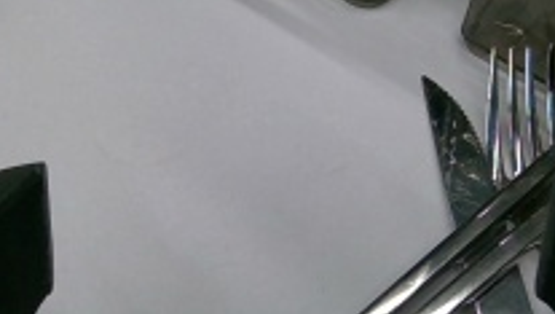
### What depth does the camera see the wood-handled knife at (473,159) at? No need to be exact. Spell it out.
Eighteen centimetres

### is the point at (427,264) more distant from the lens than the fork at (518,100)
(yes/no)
No

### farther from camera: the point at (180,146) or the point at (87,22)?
The point at (87,22)

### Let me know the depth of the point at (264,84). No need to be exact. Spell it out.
Twenty-one centimetres

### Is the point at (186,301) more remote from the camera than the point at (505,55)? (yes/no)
No

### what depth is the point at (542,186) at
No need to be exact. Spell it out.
Seventeen centimetres

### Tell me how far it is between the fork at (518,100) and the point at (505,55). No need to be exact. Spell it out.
Two centimetres

